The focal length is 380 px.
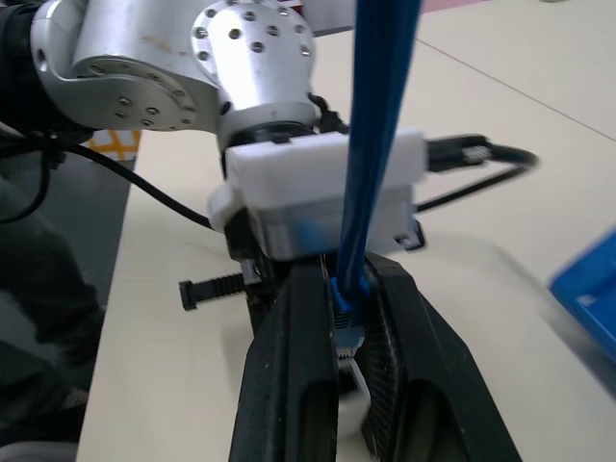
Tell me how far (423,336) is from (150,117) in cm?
17.9

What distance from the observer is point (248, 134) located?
15.9 cm

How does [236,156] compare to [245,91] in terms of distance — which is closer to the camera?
[236,156]

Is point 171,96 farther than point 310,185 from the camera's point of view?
Yes

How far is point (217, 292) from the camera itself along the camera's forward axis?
16.8 centimetres

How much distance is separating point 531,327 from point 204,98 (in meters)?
0.195

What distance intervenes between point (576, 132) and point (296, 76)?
264mm

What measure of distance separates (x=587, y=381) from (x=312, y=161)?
0.540 ft

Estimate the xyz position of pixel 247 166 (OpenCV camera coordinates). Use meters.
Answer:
(-0.014, -0.017, 0.098)

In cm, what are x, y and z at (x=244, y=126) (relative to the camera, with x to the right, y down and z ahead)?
(-2.4, -4.4, 16.0)

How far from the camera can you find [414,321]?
6.8 centimetres

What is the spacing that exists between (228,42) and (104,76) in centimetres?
5.9

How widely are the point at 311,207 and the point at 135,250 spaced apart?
7.26 inches

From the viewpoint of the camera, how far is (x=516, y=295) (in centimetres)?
20.3

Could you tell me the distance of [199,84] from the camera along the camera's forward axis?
0.167 m

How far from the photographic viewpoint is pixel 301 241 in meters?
0.108

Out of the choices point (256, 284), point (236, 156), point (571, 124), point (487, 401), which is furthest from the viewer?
point (571, 124)

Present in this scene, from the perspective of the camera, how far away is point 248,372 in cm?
6.4

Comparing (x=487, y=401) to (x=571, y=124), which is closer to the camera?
(x=487, y=401)

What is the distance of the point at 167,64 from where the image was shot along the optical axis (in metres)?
0.164

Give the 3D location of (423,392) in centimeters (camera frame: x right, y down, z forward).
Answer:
(1.9, 2.6, 6.0)

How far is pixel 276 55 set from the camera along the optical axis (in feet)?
0.546

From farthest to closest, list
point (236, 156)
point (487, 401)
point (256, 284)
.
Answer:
point (256, 284) → point (236, 156) → point (487, 401)
